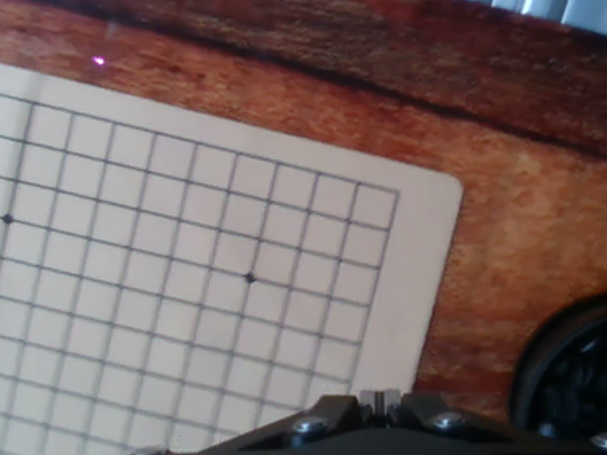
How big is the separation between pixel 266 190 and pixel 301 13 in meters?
0.102

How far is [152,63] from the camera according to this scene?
422 mm

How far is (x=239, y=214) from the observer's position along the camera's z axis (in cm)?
42.4

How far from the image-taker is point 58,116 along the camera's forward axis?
0.432 metres

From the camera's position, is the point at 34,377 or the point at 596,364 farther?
the point at 34,377

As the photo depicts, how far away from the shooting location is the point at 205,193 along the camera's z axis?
0.425 m

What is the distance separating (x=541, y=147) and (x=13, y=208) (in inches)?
11.93

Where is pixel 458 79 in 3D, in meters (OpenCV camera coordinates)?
(0.086, -0.083, 0.399)

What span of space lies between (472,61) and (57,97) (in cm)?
23.5

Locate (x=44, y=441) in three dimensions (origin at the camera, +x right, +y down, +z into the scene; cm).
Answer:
(-15.0, 12.5, 45.3)

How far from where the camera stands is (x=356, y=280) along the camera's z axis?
16.47 inches

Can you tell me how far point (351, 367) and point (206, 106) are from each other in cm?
17.1

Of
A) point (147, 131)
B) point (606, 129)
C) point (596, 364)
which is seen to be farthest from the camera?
point (147, 131)

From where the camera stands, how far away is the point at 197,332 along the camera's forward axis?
0.434m

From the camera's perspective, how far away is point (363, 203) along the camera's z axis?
1.355ft

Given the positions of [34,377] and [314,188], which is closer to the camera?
[314,188]

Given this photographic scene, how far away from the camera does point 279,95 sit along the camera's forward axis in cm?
41.5

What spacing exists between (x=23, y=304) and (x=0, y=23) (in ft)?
0.526

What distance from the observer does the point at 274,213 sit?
421 mm

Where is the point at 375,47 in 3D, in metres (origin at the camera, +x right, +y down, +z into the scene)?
(0.040, -0.101, 0.404)

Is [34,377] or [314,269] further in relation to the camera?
[34,377]

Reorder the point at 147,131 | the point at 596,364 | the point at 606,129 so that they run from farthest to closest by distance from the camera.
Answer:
the point at 147,131 → the point at 606,129 → the point at 596,364

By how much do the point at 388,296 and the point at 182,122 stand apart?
153 mm
